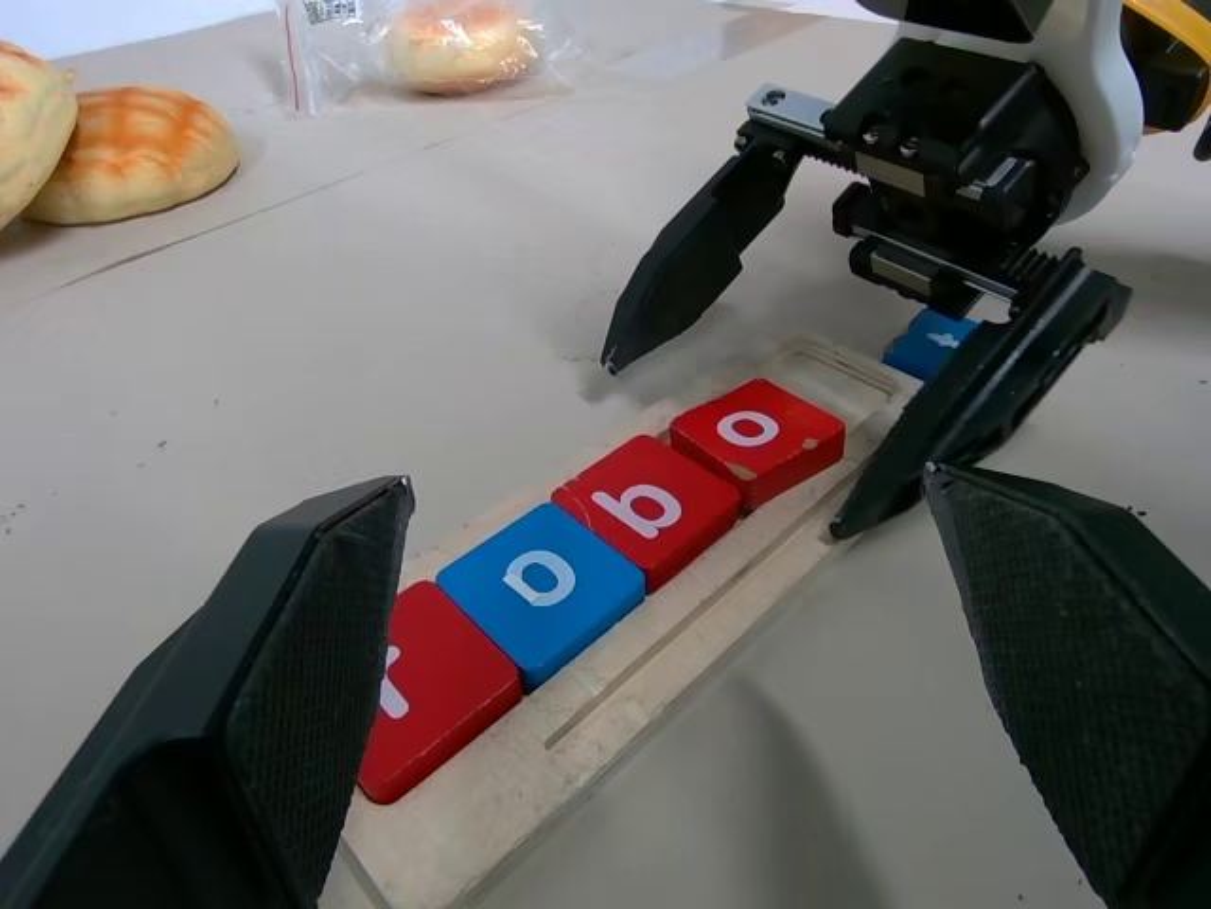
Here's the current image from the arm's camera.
What horizontal direction, left or right, takes the long pale wooden tray at (430,851) to the red block at (646,500) in this picture? -> right
Would a 1.9 inches gap between the fingers be too small for the blue block at (544,588)? Answer yes or no. -> no
For reaching the long pale wooden tray at (430,851), does the blue block at (544,588) go up or down in the picture? -> down
In the image, to move the long pale wooden tray at (430,851) to the red block at (646,500), is the direction down or up? -> up
